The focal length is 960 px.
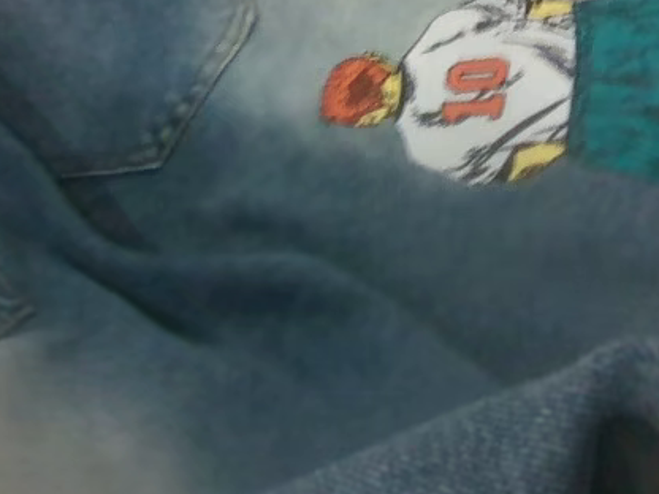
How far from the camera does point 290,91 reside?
1.119 ft

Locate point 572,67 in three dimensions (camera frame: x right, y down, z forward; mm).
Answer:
(79, -59, 316)

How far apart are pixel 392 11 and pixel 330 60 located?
0.028 meters

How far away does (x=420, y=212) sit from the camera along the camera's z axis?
31.8 cm

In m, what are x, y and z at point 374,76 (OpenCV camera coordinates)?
(0.016, -0.060, 0.337)

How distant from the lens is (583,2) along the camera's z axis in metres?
0.321

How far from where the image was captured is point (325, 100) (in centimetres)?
33.8

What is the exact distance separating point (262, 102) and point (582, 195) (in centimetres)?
11.5

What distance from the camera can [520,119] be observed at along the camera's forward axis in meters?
0.317

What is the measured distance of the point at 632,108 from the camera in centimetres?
30.6

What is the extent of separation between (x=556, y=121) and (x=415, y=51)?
5.6 centimetres

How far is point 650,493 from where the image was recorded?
104 mm

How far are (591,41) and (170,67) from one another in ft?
0.488

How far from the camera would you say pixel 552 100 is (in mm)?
315
